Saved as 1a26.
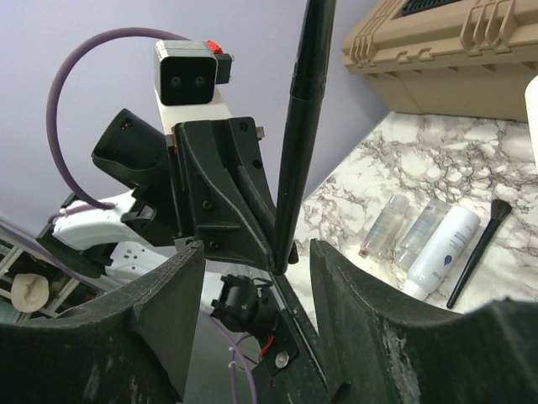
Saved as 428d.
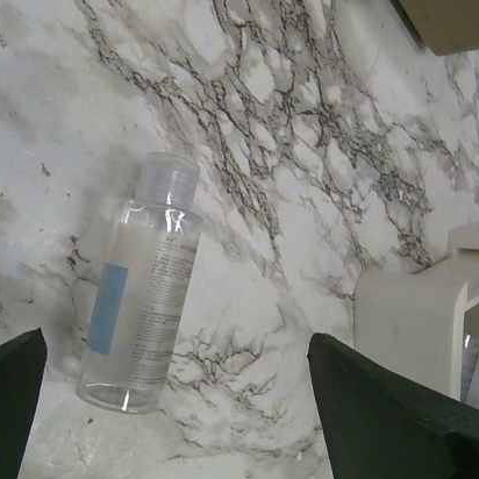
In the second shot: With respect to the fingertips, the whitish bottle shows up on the left side of the frame.
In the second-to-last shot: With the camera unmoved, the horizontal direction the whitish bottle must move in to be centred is left.
